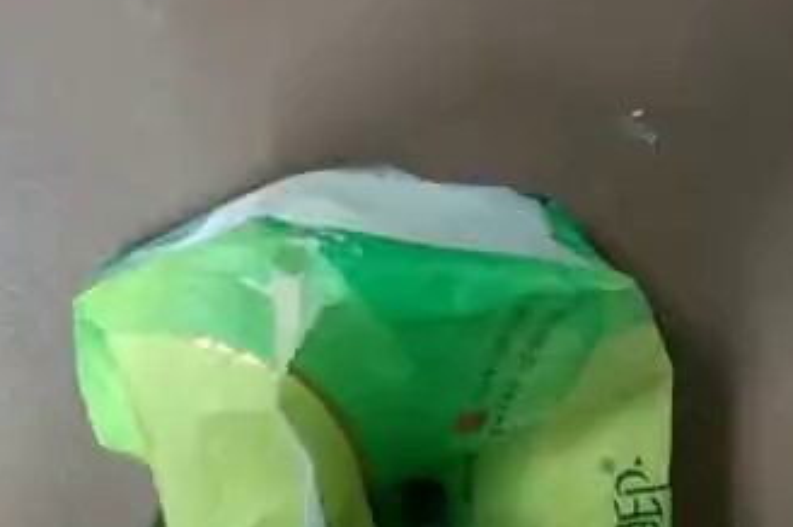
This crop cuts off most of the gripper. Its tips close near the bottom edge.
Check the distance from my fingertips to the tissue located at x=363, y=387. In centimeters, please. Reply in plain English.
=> Distance is 4.0 centimeters.
